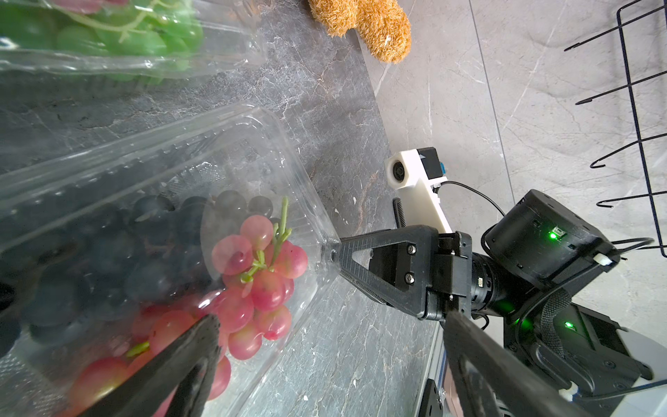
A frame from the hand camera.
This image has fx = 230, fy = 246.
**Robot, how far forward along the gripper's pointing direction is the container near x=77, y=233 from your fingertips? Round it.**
4 centimetres

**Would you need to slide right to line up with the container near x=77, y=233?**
no

